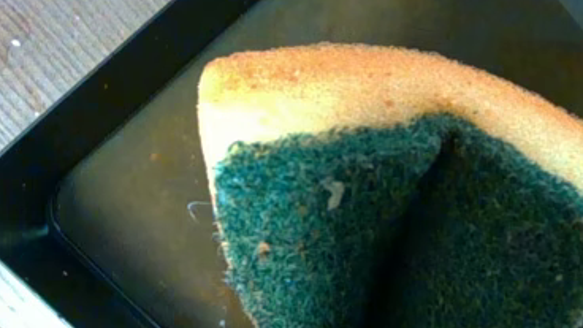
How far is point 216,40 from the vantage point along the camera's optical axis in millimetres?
219

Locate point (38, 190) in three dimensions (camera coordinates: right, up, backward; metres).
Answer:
(-0.092, -0.011, -0.201)

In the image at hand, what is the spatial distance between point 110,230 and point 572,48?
212 millimetres

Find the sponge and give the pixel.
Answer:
(431, 244)

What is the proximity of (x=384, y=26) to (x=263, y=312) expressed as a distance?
7.15 inches

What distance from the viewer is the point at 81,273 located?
206 millimetres

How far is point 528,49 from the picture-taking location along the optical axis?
0.220m

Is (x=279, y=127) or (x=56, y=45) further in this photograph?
(x=56, y=45)

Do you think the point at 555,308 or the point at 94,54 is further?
the point at 94,54

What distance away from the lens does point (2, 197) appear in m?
0.182

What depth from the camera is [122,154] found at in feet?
0.706

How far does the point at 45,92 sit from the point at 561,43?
0.716 feet

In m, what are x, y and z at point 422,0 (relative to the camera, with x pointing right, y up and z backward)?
(0.056, 0.069, -0.221)

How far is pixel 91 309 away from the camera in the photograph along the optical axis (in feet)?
0.618

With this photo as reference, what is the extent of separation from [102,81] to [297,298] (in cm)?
14.5

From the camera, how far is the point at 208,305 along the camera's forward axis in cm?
21.2

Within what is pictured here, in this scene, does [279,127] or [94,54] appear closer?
[279,127]

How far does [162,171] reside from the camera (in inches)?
8.48
